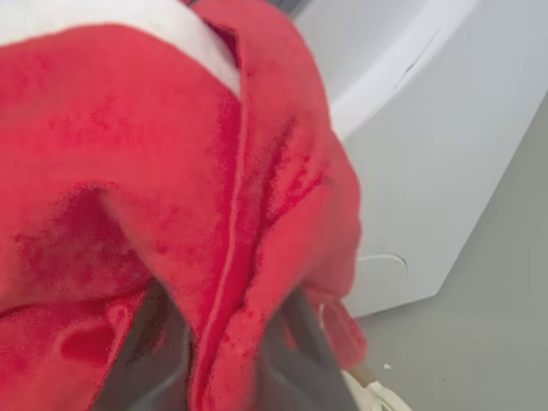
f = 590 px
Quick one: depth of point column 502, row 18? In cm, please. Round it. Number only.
33
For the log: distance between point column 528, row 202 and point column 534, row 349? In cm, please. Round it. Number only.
20
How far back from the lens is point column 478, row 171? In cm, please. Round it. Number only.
44
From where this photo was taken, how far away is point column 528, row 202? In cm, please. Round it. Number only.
73
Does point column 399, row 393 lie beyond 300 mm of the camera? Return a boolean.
true
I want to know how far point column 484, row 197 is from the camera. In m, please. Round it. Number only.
0.47
